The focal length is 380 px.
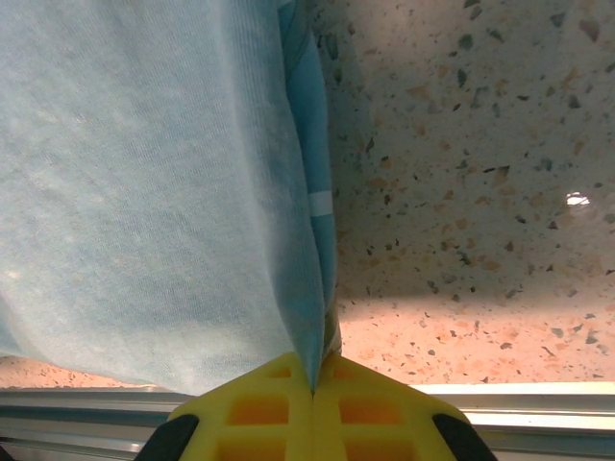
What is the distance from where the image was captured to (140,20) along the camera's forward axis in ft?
0.288

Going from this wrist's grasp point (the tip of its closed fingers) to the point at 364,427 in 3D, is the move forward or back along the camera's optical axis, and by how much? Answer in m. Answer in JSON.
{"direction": "back", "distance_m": 0.034}

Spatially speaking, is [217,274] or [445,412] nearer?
[445,412]

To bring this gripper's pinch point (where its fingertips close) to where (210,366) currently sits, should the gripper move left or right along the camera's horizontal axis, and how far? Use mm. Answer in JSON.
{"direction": "left", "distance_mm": 36}

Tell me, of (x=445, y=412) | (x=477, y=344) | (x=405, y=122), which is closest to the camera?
(x=445, y=412)

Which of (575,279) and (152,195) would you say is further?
(152,195)

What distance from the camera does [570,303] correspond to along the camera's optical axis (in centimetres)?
9.1

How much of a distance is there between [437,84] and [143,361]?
13.7 cm

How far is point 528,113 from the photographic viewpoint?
75mm

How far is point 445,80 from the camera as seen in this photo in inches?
3.05

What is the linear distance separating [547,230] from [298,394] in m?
0.066

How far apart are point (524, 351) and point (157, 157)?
11.4 cm

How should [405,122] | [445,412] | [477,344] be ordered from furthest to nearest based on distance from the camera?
[477,344] > [405,122] > [445,412]

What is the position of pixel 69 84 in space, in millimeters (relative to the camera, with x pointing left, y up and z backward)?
(66, 41, -102)

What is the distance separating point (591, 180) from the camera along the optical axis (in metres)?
0.077

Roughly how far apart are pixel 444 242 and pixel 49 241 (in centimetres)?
13.3

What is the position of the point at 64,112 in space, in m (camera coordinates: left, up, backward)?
(0.070, 0.035, -0.107)

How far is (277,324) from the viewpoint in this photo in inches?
4.50

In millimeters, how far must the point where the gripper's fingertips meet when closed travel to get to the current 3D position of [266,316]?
27

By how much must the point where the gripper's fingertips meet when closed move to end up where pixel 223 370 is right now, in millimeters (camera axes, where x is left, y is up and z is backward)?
(31, -13, -37)

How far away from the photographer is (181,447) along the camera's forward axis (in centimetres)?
5.5

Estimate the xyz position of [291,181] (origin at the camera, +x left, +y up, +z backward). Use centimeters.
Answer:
(0.4, 1.2, -8.3)

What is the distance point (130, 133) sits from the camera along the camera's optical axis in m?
0.103

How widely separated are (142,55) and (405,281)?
3.51 inches

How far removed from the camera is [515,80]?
7.3 cm

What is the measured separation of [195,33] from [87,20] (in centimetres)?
3.0
